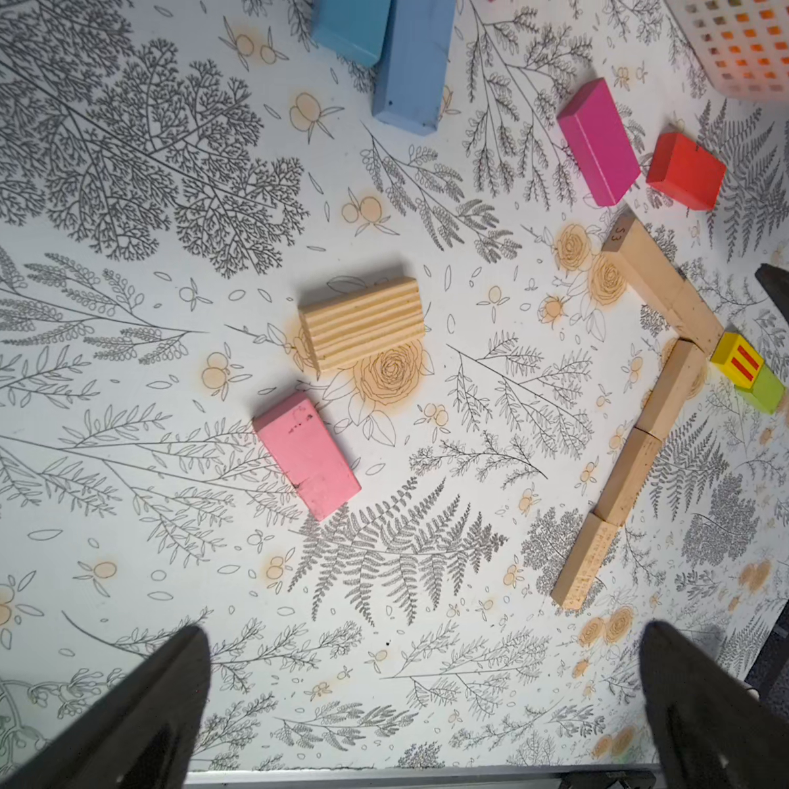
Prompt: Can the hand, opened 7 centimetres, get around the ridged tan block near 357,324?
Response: Yes.

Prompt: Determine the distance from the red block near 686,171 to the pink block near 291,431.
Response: 29.4 centimetres.

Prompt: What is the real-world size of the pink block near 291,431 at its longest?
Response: 6.1 centimetres.

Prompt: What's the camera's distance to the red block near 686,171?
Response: 29.2 centimetres.

